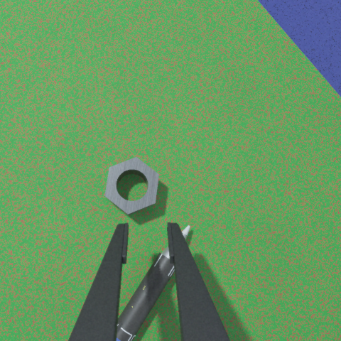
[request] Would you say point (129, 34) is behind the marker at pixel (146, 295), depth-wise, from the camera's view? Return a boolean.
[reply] True
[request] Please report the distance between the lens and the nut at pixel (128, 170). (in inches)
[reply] Roughly 7.9 in from the viewpoint.
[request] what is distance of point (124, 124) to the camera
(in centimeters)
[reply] 22.4 cm from the camera.
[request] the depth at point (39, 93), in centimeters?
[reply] Depth: 22.1 cm.
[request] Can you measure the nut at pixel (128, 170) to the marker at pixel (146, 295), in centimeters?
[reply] approx 7.8 cm
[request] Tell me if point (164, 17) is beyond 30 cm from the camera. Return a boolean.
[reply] False
